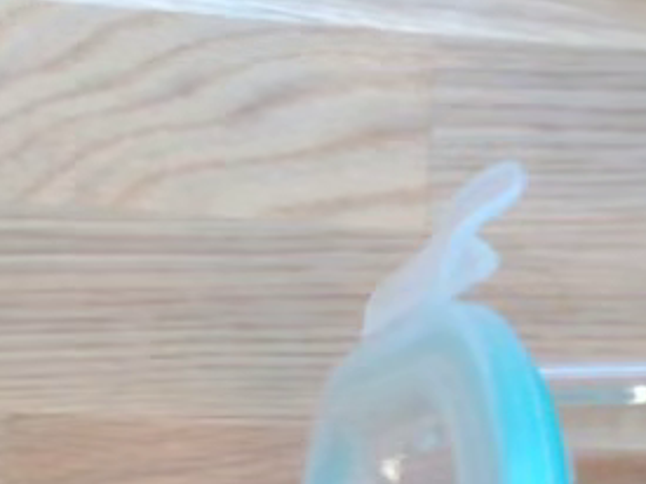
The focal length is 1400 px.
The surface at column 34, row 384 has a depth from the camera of 33.3 cm.
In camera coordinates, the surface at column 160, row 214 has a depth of 34.5 cm.
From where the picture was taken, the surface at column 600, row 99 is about 36.9 cm away.
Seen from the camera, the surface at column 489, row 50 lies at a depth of 36.6 cm.
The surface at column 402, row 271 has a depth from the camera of 35.1 cm.
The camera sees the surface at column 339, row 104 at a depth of 35.7 cm.
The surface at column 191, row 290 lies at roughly 34.3 cm from the camera.
